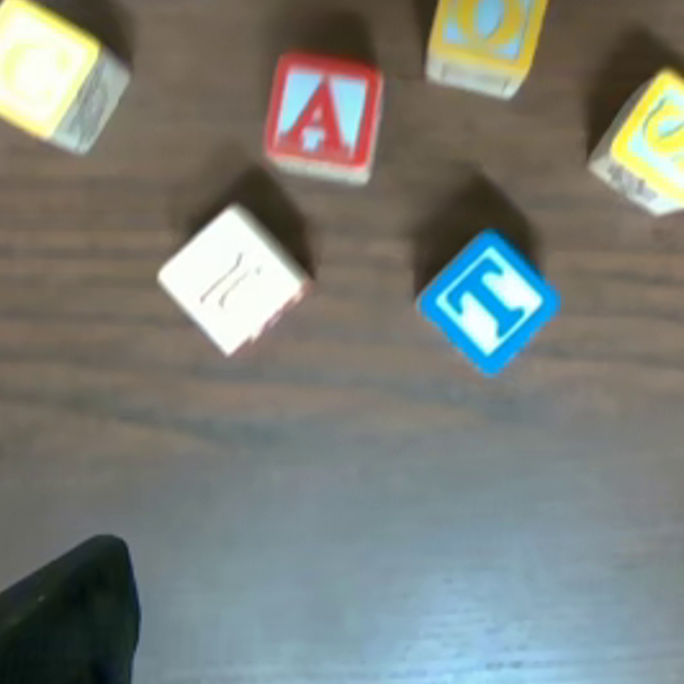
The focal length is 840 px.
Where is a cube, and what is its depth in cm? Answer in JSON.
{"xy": [322, 114], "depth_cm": 23.3}
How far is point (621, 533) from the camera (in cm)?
27.2
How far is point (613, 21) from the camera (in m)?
0.269
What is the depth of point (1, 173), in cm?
25.6
